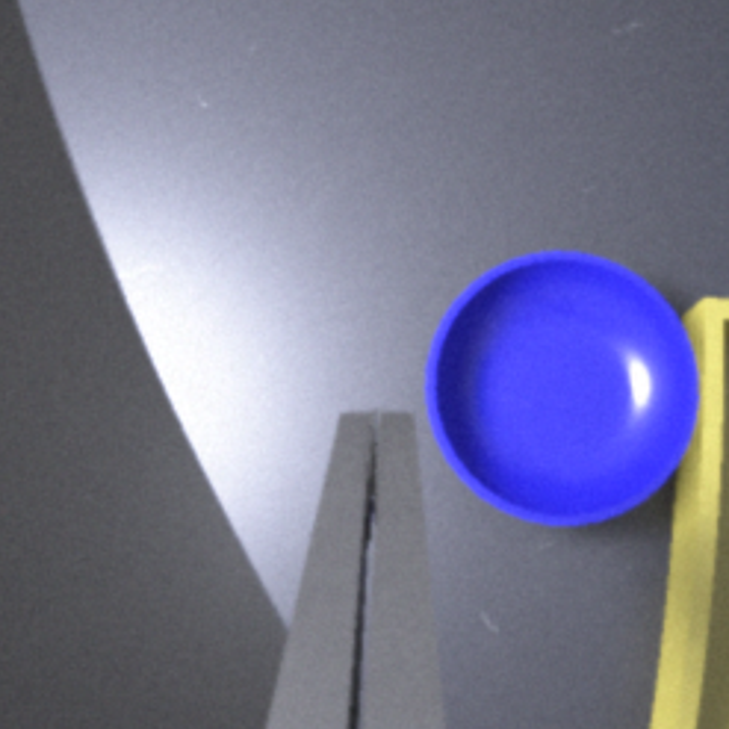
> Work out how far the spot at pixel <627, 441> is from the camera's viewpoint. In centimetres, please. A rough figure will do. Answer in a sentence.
Measured from the camera, the spot at pixel <627, 441> is 26 cm away.
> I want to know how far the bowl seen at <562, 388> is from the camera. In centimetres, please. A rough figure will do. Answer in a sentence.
Relative to the camera, the bowl seen at <562, 388> sits at a depth of 27 cm.
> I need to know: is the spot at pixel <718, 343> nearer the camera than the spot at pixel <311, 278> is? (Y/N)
Y
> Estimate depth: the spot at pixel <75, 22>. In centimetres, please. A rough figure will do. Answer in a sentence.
In camera coordinates, the spot at pixel <75, 22> has a depth of 32 cm.
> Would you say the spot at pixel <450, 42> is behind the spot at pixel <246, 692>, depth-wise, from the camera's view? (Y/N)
N
